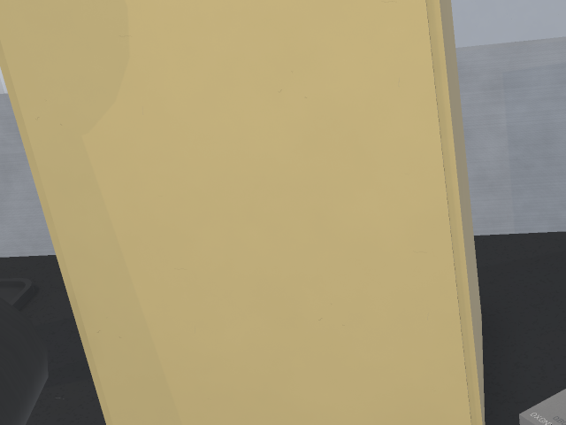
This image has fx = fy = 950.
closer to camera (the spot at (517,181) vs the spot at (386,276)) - The spot at (386,276).
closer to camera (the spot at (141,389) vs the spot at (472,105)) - The spot at (141,389).
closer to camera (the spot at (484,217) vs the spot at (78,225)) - The spot at (78,225).
